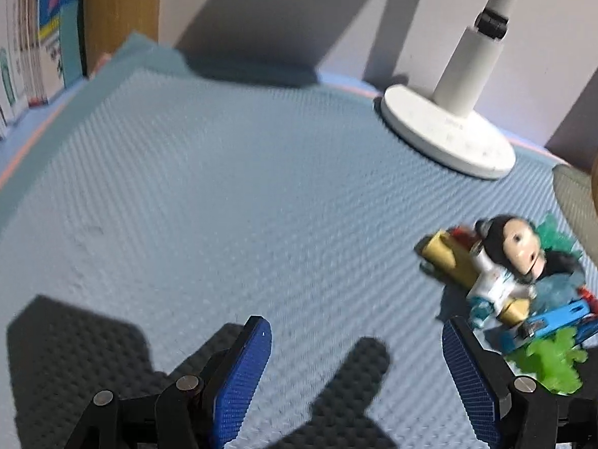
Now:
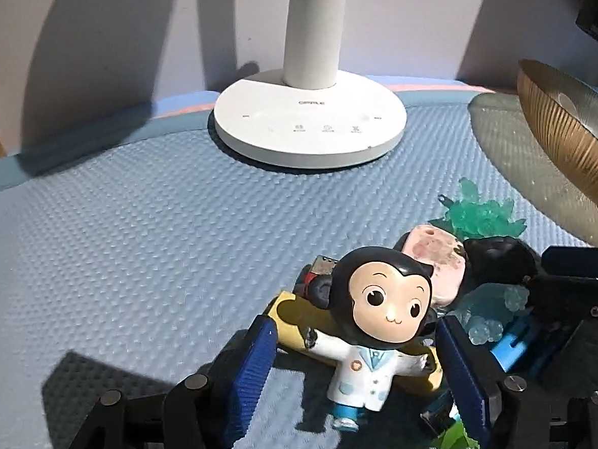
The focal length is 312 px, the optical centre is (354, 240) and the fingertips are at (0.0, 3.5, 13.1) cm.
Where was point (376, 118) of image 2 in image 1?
[497, 152]
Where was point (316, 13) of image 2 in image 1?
[477, 61]
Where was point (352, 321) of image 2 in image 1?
[500, 249]
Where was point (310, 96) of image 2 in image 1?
[453, 118]
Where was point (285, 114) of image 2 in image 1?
[438, 123]
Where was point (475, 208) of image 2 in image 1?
[553, 232]
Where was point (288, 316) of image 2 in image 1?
[444, 245]
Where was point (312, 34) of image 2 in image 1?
[469, 75]
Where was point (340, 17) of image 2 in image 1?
[490, 71]
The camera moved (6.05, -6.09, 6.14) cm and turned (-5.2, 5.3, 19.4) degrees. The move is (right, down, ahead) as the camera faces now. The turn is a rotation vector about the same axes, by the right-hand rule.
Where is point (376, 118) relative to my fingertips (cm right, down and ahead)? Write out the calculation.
In image 1: (497, 152)
Lens distortion: too large to triangulate
Estimated depth ≈ 22.6 cm
Right of the camera ≈ 1.7 cm
Down from the camera ≈ -9.4 cm
Offset = (right, down, depth) − fingertips = (1.7, -9.4, 22.6) − (0.0, 3.5, 13.1) = (1.7, -12.9, 9.5) cm
Between the fingers? no
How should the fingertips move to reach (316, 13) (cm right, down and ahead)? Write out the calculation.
In image 1: (477, 61)
Lens distortion: too large to triangulate
Estimated depth ≈ 19.4 cm
Right of the camera ≈ -3.0 cm
Down from the camera ≈ -17.6 cm
Offset = (right, down, depth) − fingertips = (-3.0, -17.6, 19.4) − (0.0, 3.5, 13.1) = (-3.0, -21.1, 6.3) cm
Between the fingers? no
